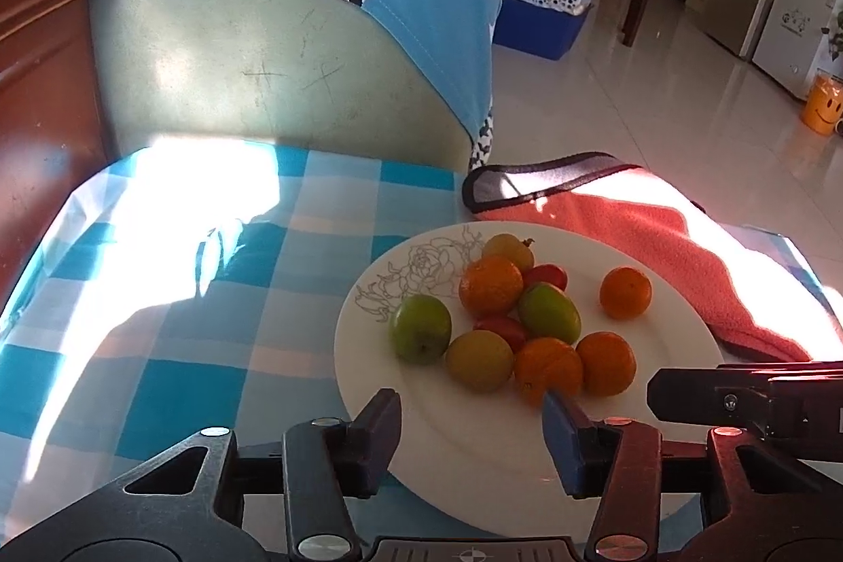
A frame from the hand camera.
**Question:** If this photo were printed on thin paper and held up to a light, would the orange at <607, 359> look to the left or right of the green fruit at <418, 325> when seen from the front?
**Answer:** right

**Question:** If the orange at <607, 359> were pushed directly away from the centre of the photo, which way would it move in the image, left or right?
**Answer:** right

